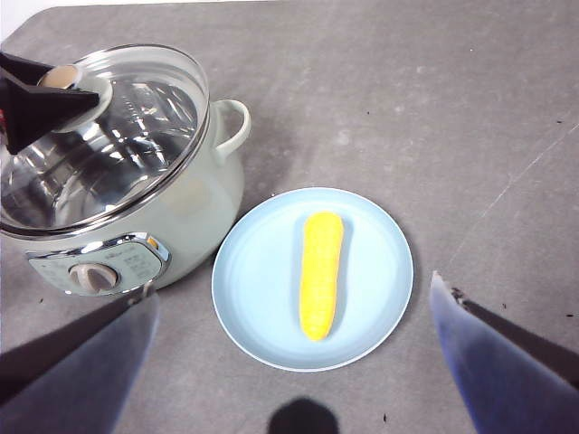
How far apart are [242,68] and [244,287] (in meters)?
0.393

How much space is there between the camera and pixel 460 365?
0.373 feet

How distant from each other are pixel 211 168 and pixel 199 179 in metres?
0.018

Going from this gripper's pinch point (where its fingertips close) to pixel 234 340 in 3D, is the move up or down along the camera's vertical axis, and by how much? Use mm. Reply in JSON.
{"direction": "down", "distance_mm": 88}

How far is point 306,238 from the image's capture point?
0.413 m

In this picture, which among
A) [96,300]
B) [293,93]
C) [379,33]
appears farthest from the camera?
[379,33]

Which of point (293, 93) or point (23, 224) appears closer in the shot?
point (23, 224)

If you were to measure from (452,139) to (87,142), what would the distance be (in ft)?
1.430

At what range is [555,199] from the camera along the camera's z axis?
1.406 feet

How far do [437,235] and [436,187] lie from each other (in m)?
0.064

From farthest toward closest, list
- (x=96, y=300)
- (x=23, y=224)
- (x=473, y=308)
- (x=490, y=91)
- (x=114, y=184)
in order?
(x=490, y=91)
(x=114, y=184)
(x=96, y=300)
(x=23, y=224)
(x=473, y=308)

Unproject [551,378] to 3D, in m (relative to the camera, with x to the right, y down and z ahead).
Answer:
(0.051, 0.032, 0.081)

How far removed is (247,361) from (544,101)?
1.529 ft

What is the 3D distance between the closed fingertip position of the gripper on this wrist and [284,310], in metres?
0.277

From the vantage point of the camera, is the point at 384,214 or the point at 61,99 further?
the point at 384,214

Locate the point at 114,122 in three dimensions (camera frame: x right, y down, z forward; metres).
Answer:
(-0.214, -0.109, 0.480)

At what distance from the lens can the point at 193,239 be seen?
39.9cm

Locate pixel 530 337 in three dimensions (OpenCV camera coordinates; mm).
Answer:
(55, 29, 96)

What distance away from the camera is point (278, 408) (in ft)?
1.170

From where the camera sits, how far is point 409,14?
0.666 metres

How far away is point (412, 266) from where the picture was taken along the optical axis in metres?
0.387

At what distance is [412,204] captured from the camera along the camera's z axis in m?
0.455

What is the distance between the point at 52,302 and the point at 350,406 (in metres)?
0.345

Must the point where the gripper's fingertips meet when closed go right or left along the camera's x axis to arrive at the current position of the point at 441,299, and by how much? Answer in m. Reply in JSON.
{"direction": "right", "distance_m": 0.044}

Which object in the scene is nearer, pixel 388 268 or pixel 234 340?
pixel 234 340

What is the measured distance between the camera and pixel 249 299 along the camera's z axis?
1.363 ft

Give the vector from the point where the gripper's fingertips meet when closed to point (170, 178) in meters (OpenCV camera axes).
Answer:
(-0.108, -0.058, 0.218)
